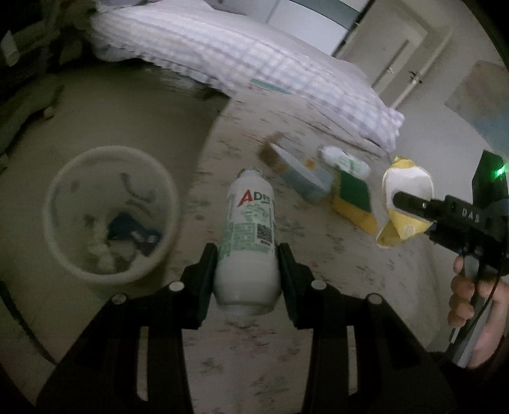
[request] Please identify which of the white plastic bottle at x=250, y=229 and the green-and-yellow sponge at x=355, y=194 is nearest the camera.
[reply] white plastic bottle
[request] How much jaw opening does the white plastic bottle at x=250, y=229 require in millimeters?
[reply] 32
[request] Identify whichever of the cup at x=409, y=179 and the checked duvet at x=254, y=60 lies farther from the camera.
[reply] checked duvet
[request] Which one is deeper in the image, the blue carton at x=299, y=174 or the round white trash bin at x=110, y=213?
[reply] round white trash bin
